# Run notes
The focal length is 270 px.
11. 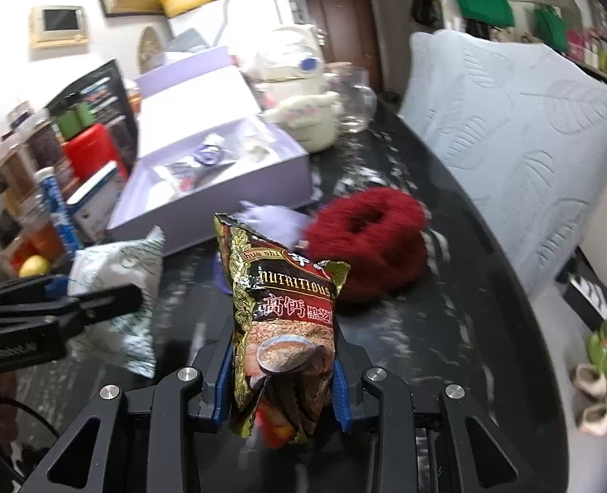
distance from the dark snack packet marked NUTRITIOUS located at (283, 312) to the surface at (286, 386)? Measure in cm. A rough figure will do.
3 centimetres.
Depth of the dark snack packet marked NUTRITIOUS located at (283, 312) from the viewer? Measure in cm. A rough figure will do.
9 centimetres.
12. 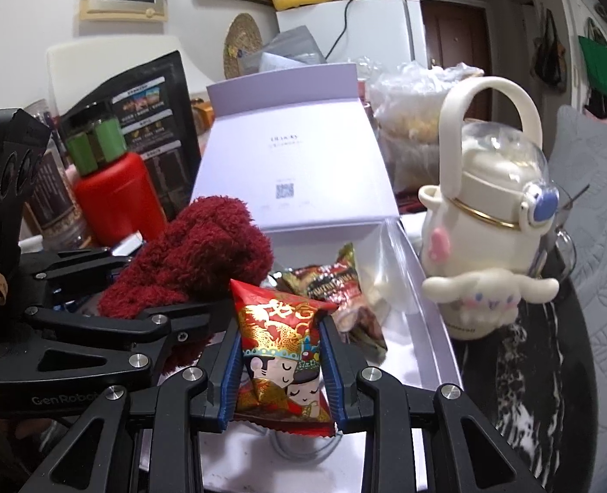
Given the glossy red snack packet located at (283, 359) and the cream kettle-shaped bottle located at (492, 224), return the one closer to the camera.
The glossy red snack packet.
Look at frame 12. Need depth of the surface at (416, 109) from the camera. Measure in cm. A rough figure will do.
31 centimetres.
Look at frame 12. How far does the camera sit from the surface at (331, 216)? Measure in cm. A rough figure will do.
25 centimetres.
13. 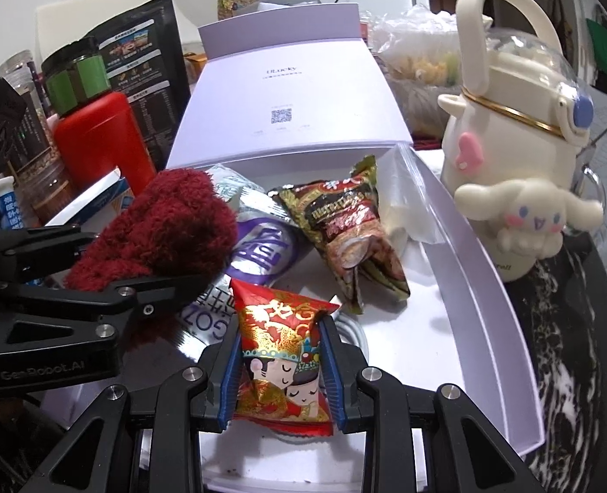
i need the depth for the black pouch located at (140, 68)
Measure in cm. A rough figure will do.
24 centimetres.
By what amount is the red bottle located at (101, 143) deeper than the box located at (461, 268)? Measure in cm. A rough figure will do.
7 centimetres.
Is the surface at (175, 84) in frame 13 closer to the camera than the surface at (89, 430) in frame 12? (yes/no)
No.
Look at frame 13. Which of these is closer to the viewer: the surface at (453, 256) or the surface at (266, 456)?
The surface at (266, 456).
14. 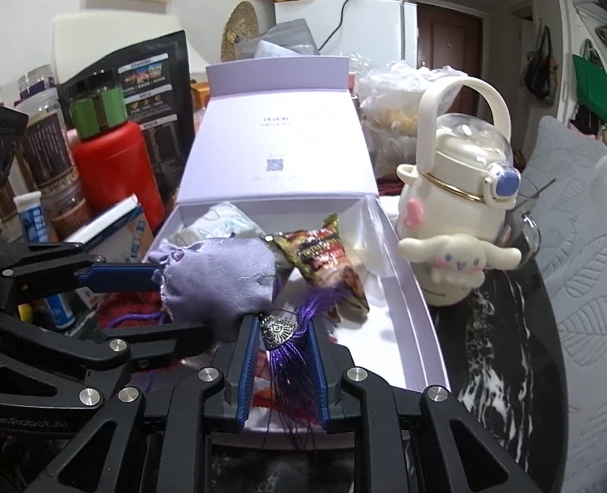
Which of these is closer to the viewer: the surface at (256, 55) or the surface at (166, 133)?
The surface at (166, 133).
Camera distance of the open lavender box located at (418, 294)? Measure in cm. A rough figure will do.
18 centimetres.
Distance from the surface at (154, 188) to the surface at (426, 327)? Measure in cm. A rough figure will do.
35 centimetres.
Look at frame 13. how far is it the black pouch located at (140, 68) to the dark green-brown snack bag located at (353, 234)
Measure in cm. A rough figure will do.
35 centimetres.
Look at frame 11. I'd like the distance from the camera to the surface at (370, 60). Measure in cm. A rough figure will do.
307 centimetres.
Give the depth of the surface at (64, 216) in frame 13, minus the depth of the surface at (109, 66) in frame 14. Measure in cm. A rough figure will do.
-9 centimetres.
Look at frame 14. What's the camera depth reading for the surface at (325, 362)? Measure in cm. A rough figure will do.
9 centimetres.
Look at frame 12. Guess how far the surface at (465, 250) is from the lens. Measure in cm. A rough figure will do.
14 centimetres.
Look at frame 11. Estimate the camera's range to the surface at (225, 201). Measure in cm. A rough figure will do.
26 centimetres.
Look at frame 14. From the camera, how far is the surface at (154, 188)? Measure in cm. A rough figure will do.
32 centimetres.
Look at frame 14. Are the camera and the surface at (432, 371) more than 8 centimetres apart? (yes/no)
Yes.
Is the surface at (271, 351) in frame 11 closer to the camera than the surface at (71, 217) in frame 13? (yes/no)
Yes.
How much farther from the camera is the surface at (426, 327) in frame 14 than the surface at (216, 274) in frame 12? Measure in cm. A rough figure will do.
4 centimetres.
